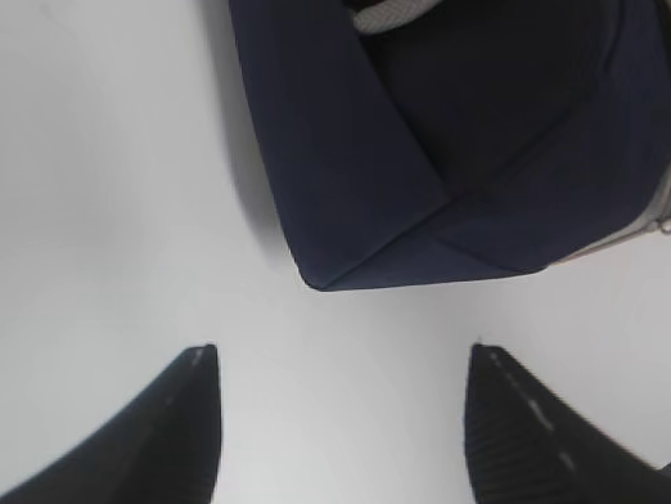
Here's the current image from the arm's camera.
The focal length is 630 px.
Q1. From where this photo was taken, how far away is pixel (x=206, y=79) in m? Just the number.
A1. 0.328

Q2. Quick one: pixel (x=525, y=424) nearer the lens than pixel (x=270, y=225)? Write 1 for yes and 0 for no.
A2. 1

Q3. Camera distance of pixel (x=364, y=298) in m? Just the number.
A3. 0.356

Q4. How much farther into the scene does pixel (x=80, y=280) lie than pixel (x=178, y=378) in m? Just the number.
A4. 0.204

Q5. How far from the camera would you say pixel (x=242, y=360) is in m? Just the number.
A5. 0.332

